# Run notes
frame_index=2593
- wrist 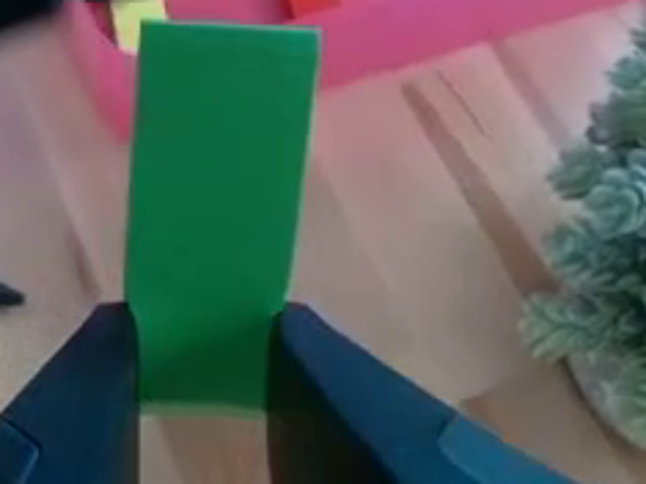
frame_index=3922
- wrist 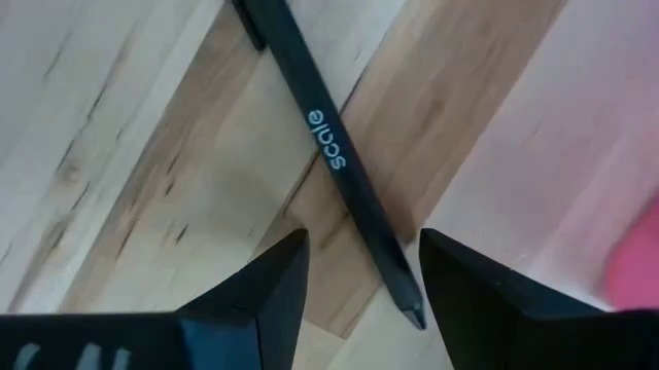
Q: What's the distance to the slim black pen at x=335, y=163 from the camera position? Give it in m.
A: ~0.099 m
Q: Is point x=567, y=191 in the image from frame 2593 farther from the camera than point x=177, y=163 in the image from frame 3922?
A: yes
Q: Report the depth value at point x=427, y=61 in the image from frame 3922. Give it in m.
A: ~0.104 m
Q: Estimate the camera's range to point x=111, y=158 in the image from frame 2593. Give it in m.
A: ~0.309 m
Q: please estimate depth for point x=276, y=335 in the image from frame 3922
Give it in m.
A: ~0.070 m
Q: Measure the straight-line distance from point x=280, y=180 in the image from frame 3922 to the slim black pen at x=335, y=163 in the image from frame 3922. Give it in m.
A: ~0.019 m
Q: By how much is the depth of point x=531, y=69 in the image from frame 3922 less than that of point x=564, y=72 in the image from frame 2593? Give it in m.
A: 0.267 m
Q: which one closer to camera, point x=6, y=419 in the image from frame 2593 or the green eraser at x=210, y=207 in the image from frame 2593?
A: point x=6, y=419 in the image from frame 2593
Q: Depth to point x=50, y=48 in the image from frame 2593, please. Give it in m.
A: ~0.318 m
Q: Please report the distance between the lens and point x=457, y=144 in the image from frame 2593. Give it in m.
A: ~0.350 m
